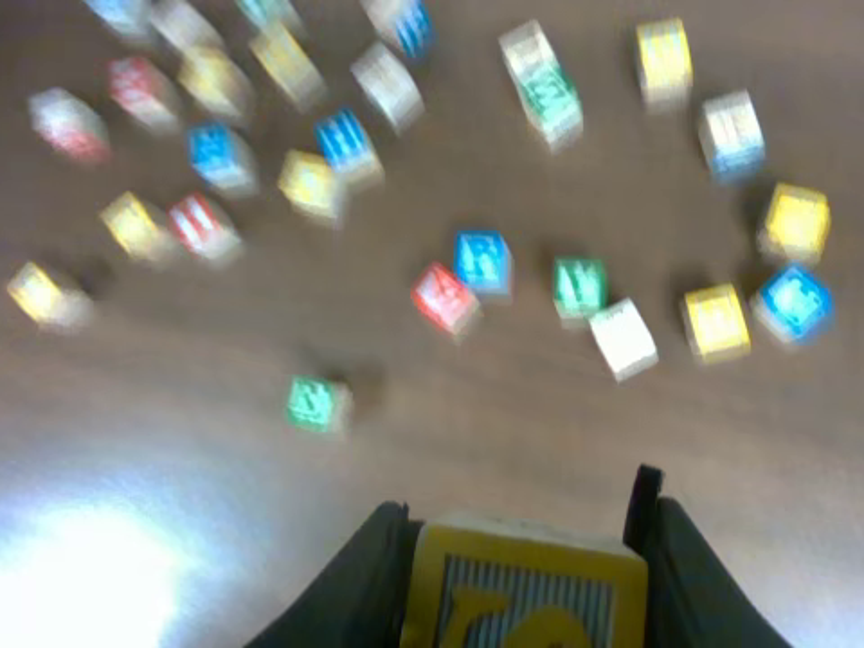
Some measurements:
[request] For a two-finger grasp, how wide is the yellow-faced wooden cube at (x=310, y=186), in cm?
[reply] 4.6 cm
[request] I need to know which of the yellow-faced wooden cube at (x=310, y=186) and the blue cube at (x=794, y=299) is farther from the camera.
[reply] the yellow-faced wooden cube
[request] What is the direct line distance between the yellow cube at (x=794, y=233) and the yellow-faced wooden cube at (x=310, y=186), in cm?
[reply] 32.7 cm
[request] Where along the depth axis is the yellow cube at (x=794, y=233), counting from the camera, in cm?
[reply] 35.7 cm
